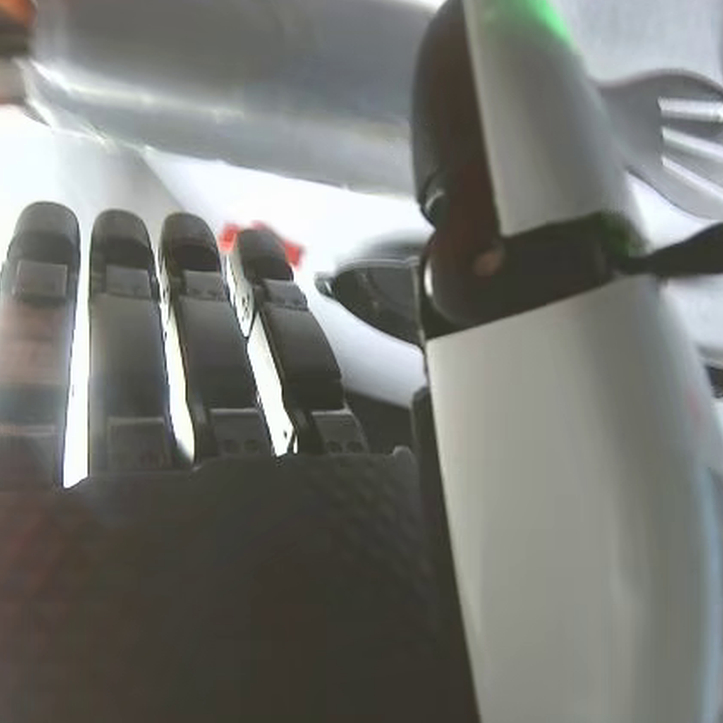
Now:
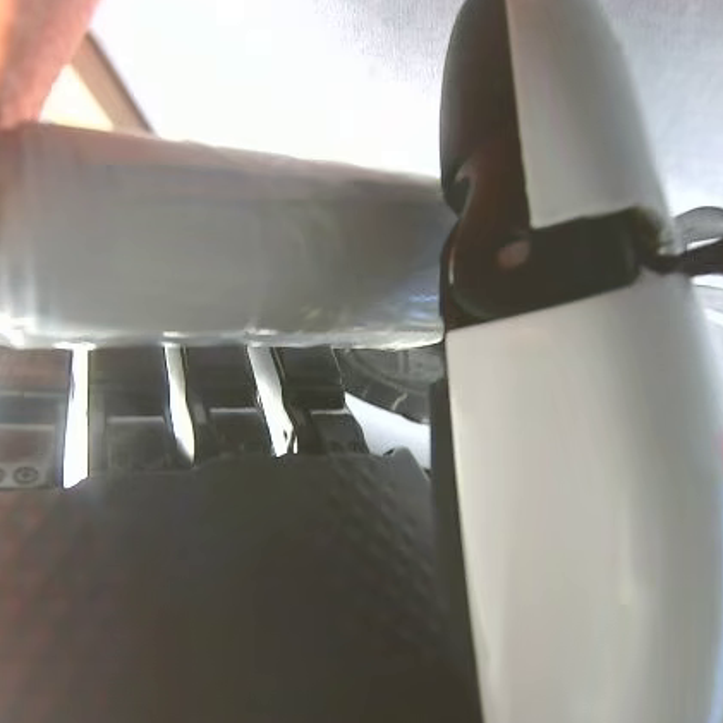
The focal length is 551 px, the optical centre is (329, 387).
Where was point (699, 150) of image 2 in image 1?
[674, 15]
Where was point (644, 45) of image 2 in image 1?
out of view
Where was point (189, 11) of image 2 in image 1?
out of view
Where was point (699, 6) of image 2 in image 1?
out of view
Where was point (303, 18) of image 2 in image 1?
out of view
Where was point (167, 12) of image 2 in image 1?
out of view
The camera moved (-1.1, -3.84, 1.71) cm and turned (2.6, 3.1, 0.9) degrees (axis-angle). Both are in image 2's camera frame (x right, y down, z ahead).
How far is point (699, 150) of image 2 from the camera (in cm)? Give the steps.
Match in image 1: (674, 15)
Lens distortion: too large to triangulate
Depth by eye: about 14.6 cm
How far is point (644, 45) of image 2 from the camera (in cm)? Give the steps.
Match in image 1: out of view, so can't triangulate
Depth by eye: about 12.4 cm
